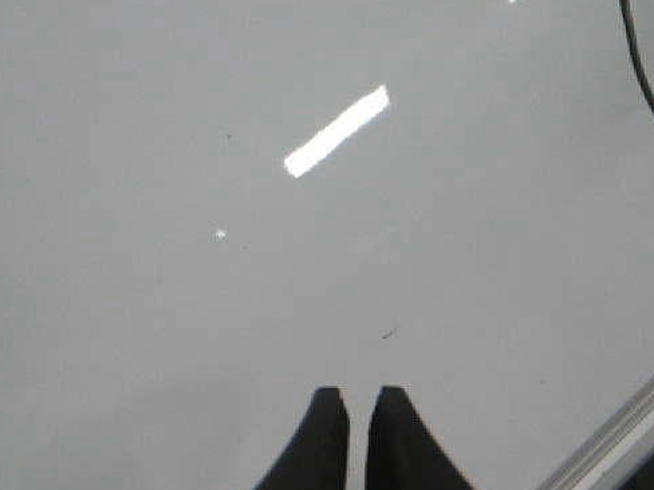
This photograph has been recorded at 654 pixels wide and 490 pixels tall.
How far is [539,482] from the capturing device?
8.44 inches

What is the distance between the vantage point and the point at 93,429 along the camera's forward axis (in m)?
0.179

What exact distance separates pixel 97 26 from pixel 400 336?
0.120 m

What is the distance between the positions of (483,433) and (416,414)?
119 millimetres

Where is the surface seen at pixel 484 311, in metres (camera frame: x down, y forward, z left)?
(0.021, 0.207, -0.050)

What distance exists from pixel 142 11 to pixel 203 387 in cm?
10.2

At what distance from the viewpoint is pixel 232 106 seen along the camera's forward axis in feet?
0.604

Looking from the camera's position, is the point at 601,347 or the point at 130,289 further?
the point at 601,347

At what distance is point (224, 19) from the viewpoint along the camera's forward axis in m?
0.182

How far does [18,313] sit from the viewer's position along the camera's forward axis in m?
0.174

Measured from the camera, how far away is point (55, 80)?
0.568ft

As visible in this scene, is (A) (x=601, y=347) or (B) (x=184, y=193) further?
(A) (x=601, y=347)

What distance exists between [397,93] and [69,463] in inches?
5.37

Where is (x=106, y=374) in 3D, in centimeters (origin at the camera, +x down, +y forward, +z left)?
(3.4, 17.9, 5.8)

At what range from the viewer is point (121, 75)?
17.7 centimetres

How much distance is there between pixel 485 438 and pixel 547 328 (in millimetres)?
41

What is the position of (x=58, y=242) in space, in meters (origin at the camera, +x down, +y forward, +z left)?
(-0.001, 0.175, 0.069)

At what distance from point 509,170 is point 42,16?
0.453 ft

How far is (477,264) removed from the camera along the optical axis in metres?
0.205

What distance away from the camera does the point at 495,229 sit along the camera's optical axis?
206 millimetres

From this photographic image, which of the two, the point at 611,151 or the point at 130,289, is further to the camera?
the point at 611,151
